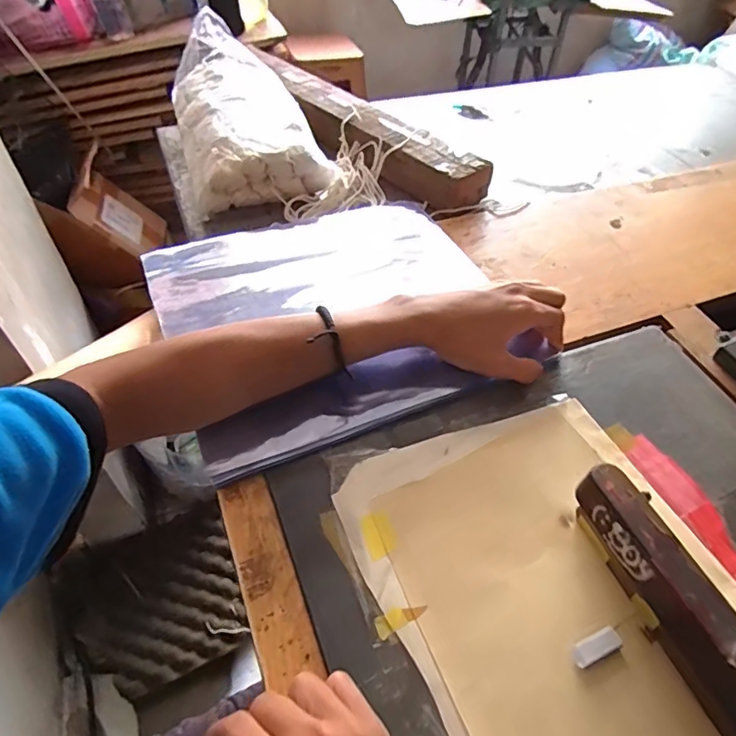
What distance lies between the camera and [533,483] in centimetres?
36.9

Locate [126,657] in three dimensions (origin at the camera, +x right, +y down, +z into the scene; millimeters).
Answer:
(-485, 584, 1036)

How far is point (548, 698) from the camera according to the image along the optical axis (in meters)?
0.282

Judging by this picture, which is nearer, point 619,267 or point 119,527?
point 619,267

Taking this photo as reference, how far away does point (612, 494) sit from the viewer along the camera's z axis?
1.011 feet

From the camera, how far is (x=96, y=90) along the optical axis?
4.179 ft

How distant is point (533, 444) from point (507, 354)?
0.248 feet

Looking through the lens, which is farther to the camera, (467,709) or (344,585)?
(344,585)

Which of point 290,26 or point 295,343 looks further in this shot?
point 290,26

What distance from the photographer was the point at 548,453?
387mm

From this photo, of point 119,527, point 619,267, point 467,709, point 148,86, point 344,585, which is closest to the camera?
point 467,709

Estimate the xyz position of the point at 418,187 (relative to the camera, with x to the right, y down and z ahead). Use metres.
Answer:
(0.064, -0.223, 0.641)

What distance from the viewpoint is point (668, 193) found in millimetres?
666

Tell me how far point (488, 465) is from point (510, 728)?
16.4 cm

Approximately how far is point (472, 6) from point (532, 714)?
246.8 centimetres

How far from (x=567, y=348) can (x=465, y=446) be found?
0.158 m

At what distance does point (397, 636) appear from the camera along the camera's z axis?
305 millimetres

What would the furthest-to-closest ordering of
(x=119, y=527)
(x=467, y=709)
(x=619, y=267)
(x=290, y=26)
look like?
1. (x=290, y=26)
2. (x=119, y=527)
3. (x=619, y=267)
4. (x=467, y=709)

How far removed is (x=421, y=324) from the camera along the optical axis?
0.408 meters

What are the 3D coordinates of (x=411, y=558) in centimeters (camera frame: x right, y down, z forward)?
(3.0, 12.7, 33.4)

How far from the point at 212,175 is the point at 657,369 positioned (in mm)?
500

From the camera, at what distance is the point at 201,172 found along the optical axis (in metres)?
0.597

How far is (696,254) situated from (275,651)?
599mm
